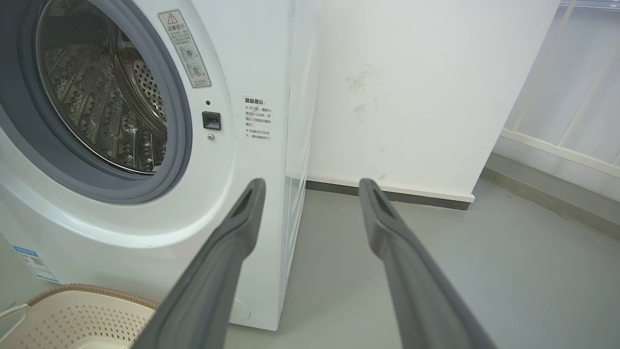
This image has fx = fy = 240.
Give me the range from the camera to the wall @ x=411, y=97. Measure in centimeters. 82.8
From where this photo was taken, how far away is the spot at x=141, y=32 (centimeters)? 26.0
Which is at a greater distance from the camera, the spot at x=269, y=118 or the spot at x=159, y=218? spot at x=159, y=218
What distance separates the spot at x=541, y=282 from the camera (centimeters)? 70.8
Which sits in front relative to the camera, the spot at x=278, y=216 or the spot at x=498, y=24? spot at x=278, y=216
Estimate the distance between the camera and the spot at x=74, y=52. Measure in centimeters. 53.3
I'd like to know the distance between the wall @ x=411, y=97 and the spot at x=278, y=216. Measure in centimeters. 70.5
